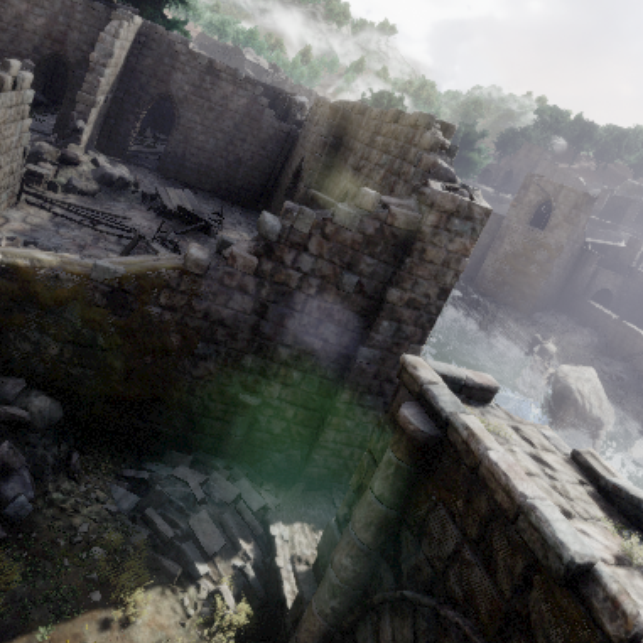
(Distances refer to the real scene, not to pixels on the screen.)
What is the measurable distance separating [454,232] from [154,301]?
619cm

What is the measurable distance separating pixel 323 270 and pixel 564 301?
42606mm

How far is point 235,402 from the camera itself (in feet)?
39.5

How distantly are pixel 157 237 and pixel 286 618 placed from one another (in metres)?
11.6

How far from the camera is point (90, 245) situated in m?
15.5

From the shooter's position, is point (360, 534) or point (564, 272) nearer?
point (360, 534)

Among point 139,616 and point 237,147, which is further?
point 237,147

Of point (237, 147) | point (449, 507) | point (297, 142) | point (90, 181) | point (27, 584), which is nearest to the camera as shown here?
point (449, 507)

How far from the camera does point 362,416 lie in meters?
12.4

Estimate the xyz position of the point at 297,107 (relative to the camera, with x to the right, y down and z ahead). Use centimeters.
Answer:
(-138, -1277, 3058)

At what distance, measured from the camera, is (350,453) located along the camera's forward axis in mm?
12804

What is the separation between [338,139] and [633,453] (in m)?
26.5

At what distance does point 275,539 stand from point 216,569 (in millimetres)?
1240

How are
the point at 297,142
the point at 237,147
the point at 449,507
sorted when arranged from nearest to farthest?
the point at 449,507 < the point at 297,142 < the point at 237,147

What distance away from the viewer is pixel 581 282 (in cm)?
4706

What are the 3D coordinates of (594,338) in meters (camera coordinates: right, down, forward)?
(21.66, 1.11, 42.73)

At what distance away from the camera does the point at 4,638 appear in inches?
307

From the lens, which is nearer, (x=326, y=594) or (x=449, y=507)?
(x=449, y=507)

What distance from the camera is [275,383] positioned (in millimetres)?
12051

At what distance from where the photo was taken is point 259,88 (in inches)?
1071

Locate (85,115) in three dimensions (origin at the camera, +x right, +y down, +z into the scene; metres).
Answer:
(-9.77, -8.59, 21.63)

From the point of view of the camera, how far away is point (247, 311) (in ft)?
36.8

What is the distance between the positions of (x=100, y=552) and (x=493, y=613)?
6.63 m
